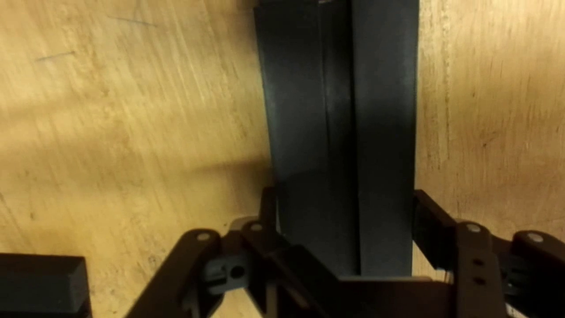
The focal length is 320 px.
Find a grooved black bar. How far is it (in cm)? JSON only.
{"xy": [385, 18], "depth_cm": 12.5}
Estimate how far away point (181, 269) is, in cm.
9.5
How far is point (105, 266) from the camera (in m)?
0.182
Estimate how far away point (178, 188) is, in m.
0.167
